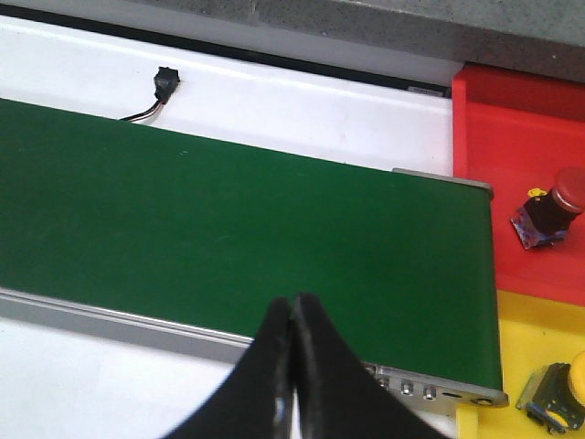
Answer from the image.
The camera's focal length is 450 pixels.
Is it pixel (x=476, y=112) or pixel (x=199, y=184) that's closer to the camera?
pixel (x=199, y=184)

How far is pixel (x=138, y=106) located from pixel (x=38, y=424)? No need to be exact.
295 mm

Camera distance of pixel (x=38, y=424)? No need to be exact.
302 mm

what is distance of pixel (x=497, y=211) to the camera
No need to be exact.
418 mm

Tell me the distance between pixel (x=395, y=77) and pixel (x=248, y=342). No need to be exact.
349 mm

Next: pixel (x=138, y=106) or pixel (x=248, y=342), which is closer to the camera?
pixel (x=248, y=342)

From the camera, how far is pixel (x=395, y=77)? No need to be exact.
499 mm

